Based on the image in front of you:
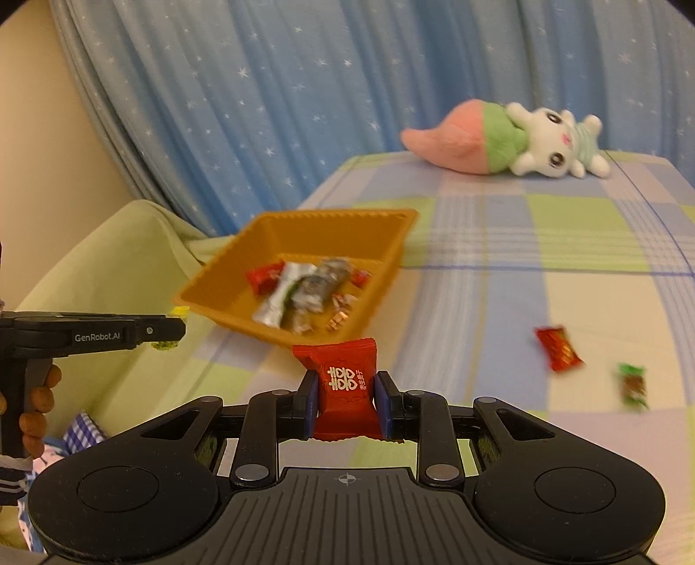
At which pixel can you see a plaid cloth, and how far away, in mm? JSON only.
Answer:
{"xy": [565, 244], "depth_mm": 337}

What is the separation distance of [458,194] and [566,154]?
211mm

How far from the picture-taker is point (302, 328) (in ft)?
1.20

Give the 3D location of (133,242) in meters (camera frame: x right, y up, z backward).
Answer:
(-0.803, 0.219, -1.023)

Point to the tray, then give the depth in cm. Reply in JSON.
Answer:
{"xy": [304, 226], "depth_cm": 46.6}

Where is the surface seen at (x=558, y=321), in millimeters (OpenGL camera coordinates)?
(209, -21, -272)

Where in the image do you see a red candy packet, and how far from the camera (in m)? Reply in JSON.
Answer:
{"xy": [345, 387], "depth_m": 0.135}

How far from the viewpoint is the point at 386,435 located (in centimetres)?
9.9

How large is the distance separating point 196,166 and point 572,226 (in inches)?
48.36

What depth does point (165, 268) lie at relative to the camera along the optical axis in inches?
45.06

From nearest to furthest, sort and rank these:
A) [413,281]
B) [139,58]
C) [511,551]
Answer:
[511,551]
[413,281]
[139,58]

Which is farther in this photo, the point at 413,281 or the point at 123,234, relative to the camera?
the point at 123,234

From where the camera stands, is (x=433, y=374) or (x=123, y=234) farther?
(x=123, y=234)

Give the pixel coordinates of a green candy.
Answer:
(633,385)

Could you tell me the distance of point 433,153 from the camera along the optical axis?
1.776ft

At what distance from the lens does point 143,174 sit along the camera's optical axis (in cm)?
109.0

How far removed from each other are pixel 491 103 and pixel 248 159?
2.786 feet

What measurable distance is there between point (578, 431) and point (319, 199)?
1.928 feet

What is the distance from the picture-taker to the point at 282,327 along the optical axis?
38.6 centimetres

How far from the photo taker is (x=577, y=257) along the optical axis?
31.6cm

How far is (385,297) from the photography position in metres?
0.38
